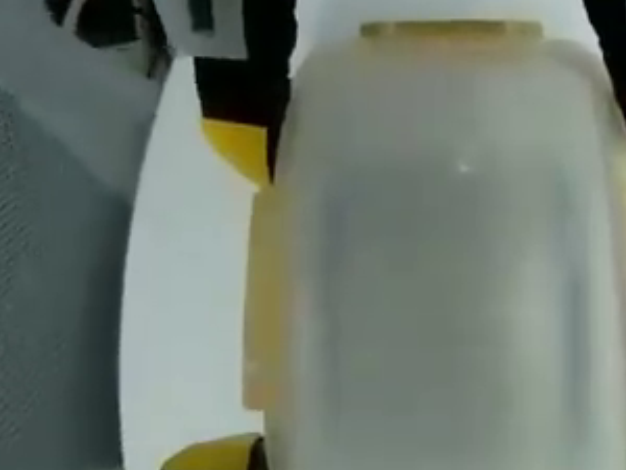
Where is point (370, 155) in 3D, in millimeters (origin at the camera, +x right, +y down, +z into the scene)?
(19, -27, 148)

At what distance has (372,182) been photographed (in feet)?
0.484

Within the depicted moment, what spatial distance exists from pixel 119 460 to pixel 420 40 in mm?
265

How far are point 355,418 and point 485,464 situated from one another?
43 mm

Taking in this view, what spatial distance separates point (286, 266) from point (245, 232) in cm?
7.6

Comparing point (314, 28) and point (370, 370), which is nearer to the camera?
point (370, 370)

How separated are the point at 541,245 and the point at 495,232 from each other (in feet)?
0.052

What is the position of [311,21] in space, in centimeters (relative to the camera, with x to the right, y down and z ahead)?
(-0.8, -12.5, 24.4)

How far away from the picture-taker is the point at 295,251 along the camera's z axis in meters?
0.147

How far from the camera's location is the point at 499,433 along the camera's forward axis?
11.9 cm

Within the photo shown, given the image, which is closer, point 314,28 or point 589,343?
point 589,343

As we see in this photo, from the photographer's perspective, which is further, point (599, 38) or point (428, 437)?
point (428, 437)

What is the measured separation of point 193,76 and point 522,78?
0.199 m

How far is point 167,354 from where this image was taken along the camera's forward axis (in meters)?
0.213

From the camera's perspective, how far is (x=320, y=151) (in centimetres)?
15.2

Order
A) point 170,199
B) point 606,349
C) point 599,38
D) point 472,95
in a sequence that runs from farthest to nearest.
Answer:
point 170,199 > point 472,95 > point 606,349 > point 599,38

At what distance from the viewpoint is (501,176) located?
13.6 cm

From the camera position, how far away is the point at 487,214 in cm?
13.6

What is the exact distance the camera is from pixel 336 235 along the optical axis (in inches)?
5.83

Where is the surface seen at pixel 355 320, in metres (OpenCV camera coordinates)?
(0.013, 0.027, 0.141)

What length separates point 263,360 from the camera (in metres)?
0.136

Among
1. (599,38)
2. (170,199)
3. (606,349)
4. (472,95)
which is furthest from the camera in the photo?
(170,199)

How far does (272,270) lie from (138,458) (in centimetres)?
15.0
